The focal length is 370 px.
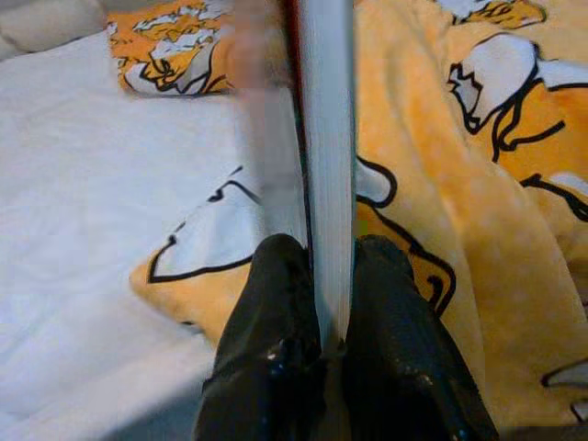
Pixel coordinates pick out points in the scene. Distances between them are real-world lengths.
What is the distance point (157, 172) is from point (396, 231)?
0.999 feet

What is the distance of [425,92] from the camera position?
34.4cm

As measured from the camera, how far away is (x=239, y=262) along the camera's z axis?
283 mm

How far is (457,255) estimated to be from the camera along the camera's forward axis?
268mm

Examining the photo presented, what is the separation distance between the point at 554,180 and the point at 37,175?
0.591 metres

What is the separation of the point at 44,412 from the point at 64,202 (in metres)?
0.247

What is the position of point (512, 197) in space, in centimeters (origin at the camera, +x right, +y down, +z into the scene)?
(16.9, -1.6, 28.8)

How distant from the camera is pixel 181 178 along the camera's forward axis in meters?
0.428

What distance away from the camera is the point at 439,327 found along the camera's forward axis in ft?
0.208

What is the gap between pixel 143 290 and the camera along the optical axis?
0.930 feet

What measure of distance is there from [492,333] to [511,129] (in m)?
0.173

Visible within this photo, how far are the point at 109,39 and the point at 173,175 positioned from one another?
2.374ft

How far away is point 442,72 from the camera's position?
1.247ft

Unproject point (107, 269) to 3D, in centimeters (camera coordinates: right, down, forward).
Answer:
(-16.9, 4.7, 33.9)

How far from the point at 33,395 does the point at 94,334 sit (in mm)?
55

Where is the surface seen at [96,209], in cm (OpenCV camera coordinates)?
(-22.0, -0.9, 41.5)

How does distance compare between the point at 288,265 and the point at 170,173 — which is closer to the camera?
the point at 288,265

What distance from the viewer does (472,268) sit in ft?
0.929

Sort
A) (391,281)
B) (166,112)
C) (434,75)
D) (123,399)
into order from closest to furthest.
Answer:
(391,281)
(123,399)
(434,75)
(166,112)

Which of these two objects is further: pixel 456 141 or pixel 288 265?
pixel 456 141

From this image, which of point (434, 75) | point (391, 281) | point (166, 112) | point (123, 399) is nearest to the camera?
point (391, 281)

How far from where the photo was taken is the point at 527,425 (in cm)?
37.8

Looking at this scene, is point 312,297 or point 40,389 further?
point 40,389
